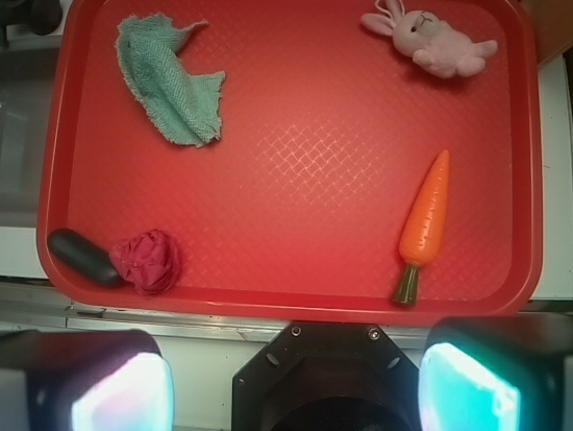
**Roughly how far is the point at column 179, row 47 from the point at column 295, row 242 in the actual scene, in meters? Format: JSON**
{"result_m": 0.200}

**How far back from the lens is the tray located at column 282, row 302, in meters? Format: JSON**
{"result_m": 0.270}

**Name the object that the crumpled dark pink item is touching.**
a dark, rounded object

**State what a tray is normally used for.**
A tray is normally used for carrying or holding items such as food and dishes.

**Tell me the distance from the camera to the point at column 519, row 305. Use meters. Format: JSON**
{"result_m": 0.266}

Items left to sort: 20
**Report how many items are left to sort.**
There are 20 items left to sort.

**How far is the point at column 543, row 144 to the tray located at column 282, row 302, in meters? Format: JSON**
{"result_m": 0.271}

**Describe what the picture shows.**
A red tray seen from above holds a teal cloth, a pink plush bunny, a toy carrot, a dark rounded object and a crumpled dark pink item, with a gripper at the bottom edge.

